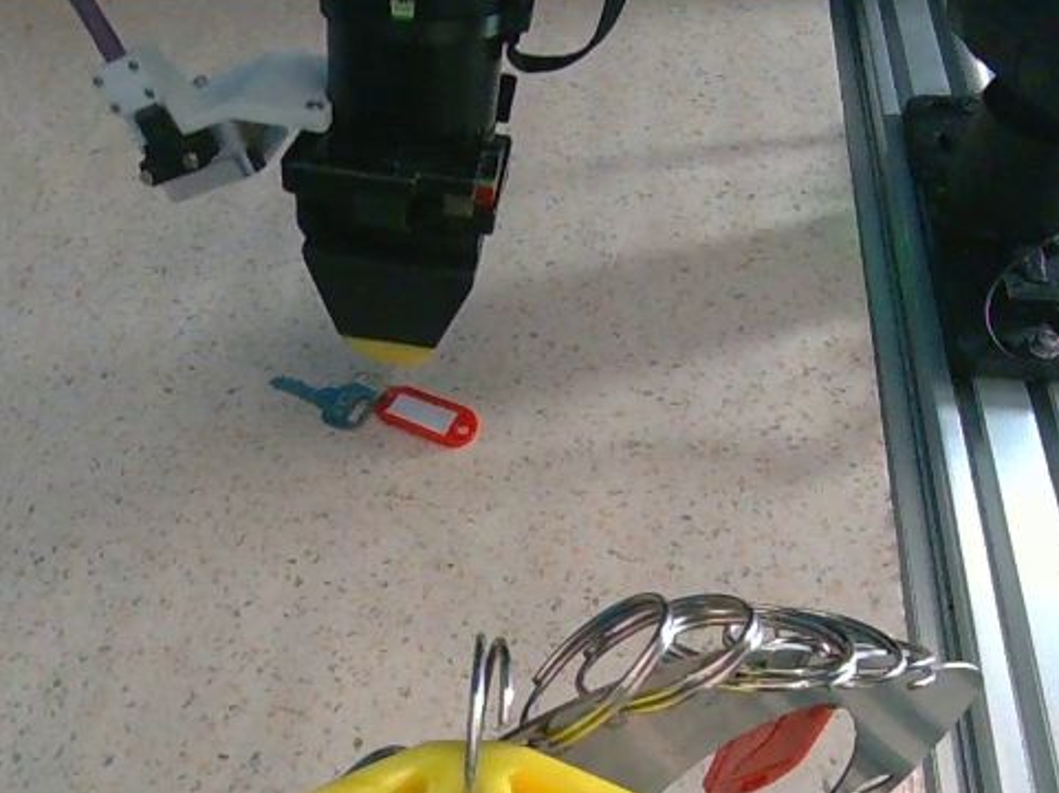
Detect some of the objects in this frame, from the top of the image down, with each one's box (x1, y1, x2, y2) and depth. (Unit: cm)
1. blue key: [271, 377, 379, 430], 39.0 cm
2. red key tag: [374, 385, 480, 447], 37.7 cm

